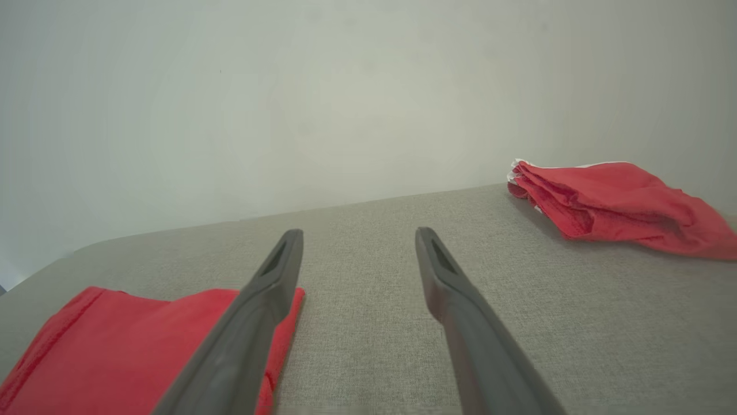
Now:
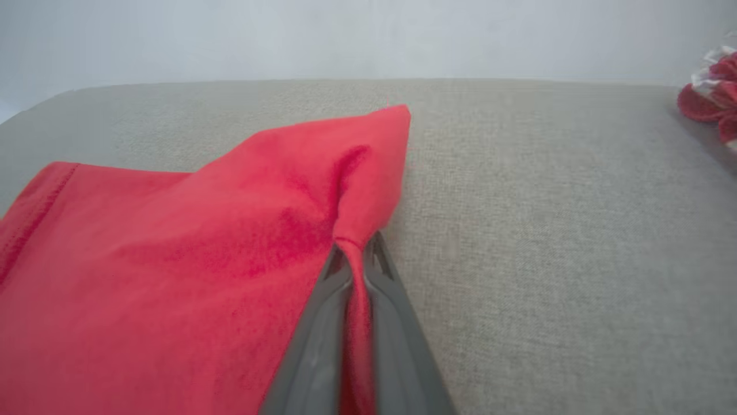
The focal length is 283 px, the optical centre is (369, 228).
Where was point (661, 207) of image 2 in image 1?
[489, 247]
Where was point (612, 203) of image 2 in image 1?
[463, 250]
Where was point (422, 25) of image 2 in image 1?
[367, 167]
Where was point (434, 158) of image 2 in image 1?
[369, 243]
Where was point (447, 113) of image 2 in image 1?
[378, 219]
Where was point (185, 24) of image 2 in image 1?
[198, 183]
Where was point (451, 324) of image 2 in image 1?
[377, 322]
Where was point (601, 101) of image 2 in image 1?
[465, 199]
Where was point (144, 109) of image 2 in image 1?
[172, 242]
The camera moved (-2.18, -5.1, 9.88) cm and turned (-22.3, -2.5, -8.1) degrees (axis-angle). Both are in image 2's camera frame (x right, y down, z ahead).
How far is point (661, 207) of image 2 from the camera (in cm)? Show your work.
Match in image 1: (489, 247)
Lens distortion: too large to triangulate
Depth ≈ 12.7 cm
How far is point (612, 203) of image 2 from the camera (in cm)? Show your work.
Match in image 1: (463, 250)
Lens distortion: small
Corrected for the turn = (463, 250) rotated by (22.3, 2.5, 8.1) degrees = (485, 152)
Shift in x = 485 − 612 = -127 px
Pixels from centre = 485 − 369 = 116 px
Depth = (focal length × move right − pixels from centre × move ahead) ÷ shift = (283 × (-2.18) − 116 × 9.88) ÷ (-127) = (-616.94 − 1146.08) ÷ (-127) = -1763.02 ÷ (-127) = 13.9 cm
